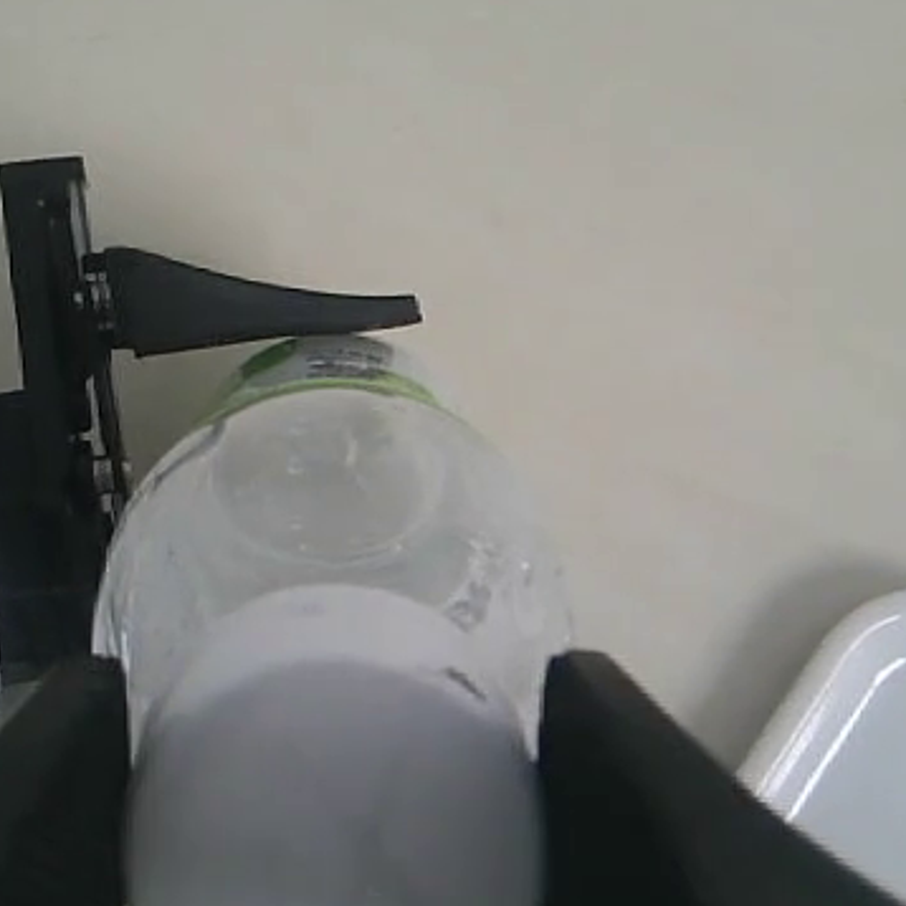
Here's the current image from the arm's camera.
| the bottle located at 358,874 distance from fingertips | 29 mm |
